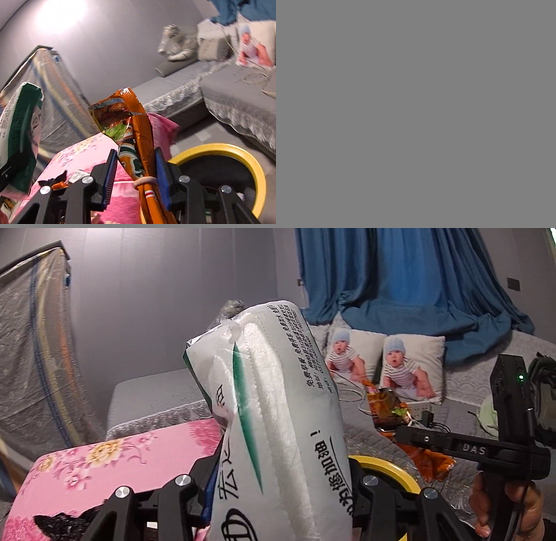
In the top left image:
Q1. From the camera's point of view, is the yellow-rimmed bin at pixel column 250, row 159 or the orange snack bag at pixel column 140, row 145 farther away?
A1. The yellow-rimmed bin.

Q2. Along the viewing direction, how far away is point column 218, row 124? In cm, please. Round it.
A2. 114cm.

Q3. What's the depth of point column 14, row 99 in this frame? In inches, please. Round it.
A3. 5in.

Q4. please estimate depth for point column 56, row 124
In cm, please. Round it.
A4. 160cm.

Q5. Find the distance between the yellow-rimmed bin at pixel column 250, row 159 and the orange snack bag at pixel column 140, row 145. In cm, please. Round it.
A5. 27cm.

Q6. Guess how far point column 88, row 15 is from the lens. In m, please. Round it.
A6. 1.68m.

